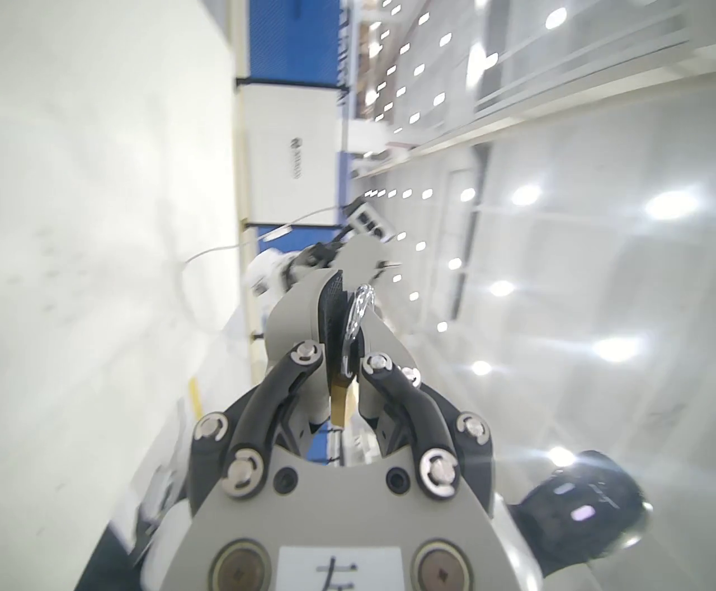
<question>Say whether the surface at [471, 65] sits closer to the lens than the surface at [333, 101] does. Reply YES or NO.</question>
<answer>NO</answer>
<question>Say whether the surface at [472, 9] sits closer to the lens than the surface at [423, 38] does. Reply YES or NO.</question>
<answer>YES</answer>
<question>Say whether the surface at [342, 123] sits closer to the lens than the surface at [428, 322] does. Reply YES or NO.</question>
<answer>YES</answer>
<question>Give the depth of the surface at [520, 186] relative to the camera. Use meters. A rough figure will do. Just the number.</question>
<answer>6.4</answer>
<question>Not the pixel distance, the real one: how far is the surface at [472, 9] from the surface at [428, 322] in meters? A rough figure will do. Just the number.</question>
<answer>8.6</answer>
